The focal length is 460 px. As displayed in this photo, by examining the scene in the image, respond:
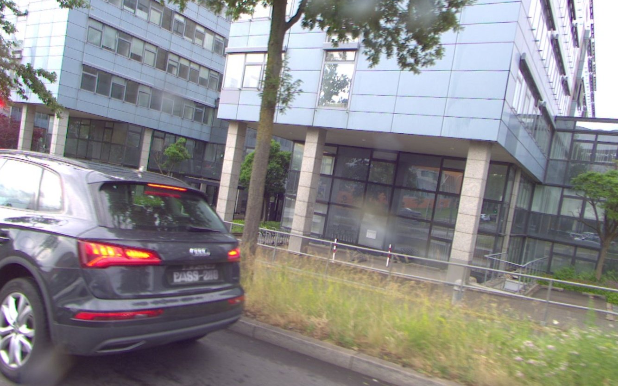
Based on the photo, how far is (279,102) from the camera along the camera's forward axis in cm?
697

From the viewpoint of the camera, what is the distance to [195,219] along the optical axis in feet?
13.8

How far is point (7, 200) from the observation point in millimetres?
4185

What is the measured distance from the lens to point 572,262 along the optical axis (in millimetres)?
28197

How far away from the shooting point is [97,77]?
35.0 metres

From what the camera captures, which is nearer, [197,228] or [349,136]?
[197,228]

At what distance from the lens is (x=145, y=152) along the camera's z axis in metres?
39.9

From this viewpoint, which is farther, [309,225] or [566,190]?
[566,190]

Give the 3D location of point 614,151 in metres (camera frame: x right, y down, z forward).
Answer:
(21.46, -2.80, 32.54)

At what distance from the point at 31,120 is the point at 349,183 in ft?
88.2

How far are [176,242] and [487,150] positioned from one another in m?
15.8

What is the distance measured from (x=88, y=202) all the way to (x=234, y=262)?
4.22ft

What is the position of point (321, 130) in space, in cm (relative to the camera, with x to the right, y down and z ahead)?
(56, -278, 2122)

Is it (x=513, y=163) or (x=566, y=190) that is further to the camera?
(x=566, y=190)

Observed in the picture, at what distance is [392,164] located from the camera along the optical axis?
2876 cm

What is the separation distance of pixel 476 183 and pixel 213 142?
32540 millimetres

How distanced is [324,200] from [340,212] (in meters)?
1.26

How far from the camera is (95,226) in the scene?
3.10 m

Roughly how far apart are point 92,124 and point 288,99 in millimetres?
39562

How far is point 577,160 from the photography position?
28414 mm

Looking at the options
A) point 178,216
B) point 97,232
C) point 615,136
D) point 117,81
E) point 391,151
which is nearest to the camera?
point 97,232

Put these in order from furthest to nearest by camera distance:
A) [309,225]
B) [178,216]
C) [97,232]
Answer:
[309,225], [178,216], [97,232]

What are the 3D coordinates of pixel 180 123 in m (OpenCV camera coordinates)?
(-11.82, -6.18, 42.16)
